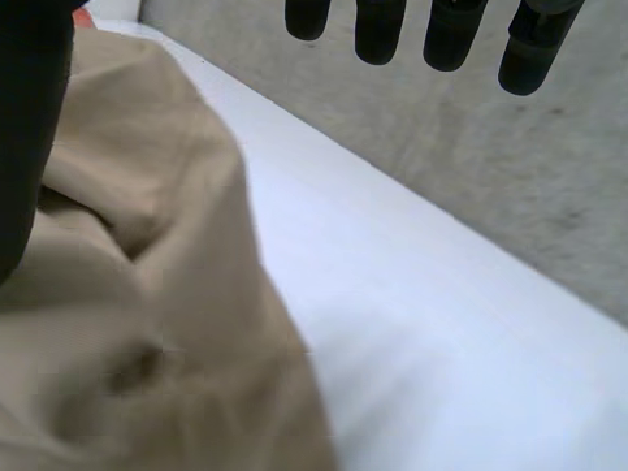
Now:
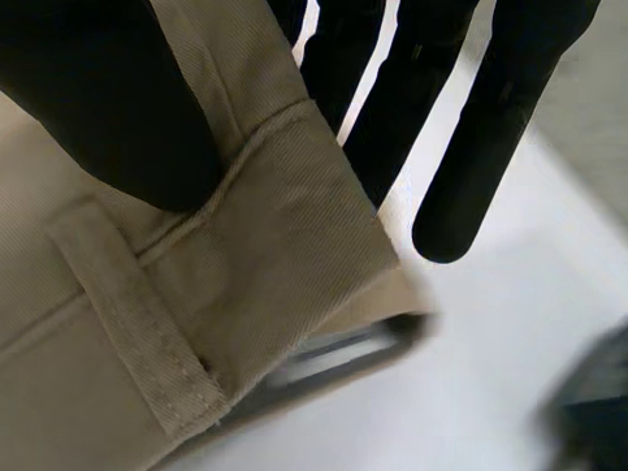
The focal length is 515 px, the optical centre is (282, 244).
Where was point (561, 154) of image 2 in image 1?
[597, 301]
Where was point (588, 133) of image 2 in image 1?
[617, 278]
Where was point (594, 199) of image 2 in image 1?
out of view
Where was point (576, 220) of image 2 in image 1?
out of view
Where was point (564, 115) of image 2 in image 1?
[587, 264]
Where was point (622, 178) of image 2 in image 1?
out of view
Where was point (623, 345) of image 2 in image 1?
out of view
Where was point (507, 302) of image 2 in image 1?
out of view
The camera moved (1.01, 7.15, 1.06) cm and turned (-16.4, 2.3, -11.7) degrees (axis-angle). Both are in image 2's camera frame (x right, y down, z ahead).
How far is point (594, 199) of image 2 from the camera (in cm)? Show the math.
Match in image 1: out of view, so can't triangulate
Depth ~ 58.9 cm
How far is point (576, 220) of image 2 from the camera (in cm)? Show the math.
Match in image 1: out of view, so can't triangulate
Depth ~ 53.2 cm
